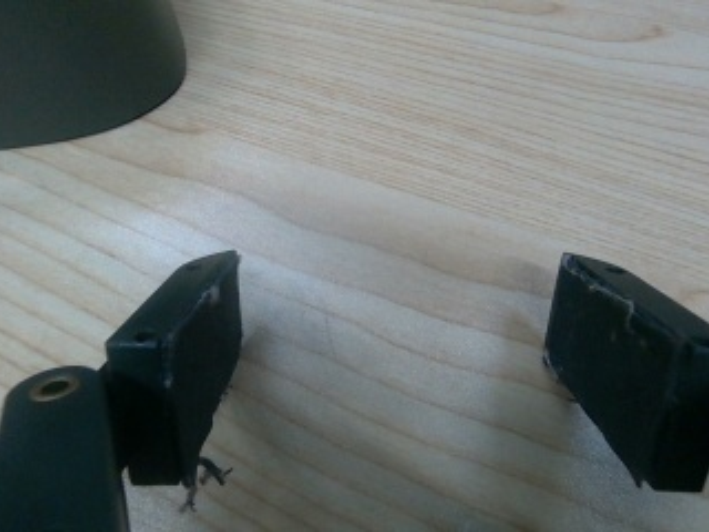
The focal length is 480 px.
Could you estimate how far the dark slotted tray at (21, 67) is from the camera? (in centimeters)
15.6 centimetres
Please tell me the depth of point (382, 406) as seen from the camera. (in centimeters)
14.0 centimetres
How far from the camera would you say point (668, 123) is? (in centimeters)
18.1 centimetres
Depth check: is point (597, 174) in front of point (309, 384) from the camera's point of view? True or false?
False
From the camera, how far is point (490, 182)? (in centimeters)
17.2 centimetres
